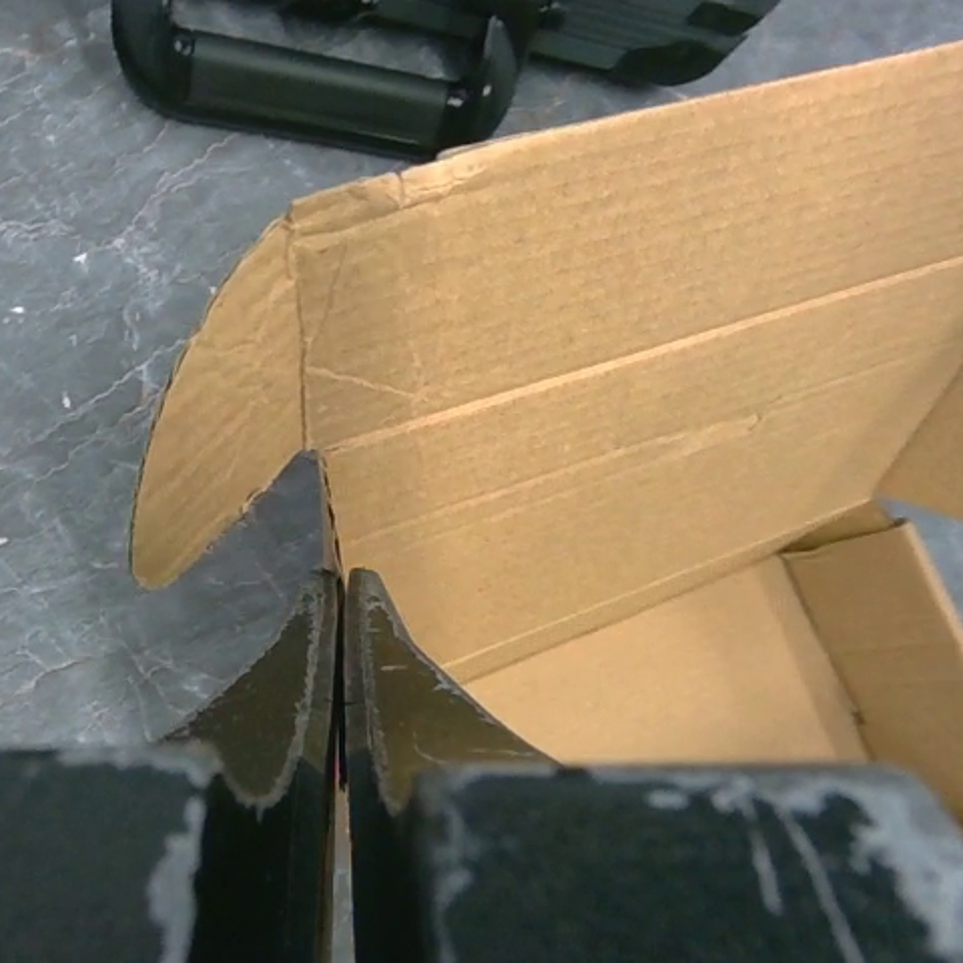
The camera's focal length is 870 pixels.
Q: How far ahead of the fingertips is the box at pixel (614, 342), measured along the gripper's pointing direction, in cm?
A: 3 cm
Q: What side-to-side motion aligns the claw with the box at pixel (614, 342), in cm?
A: right 5 cm
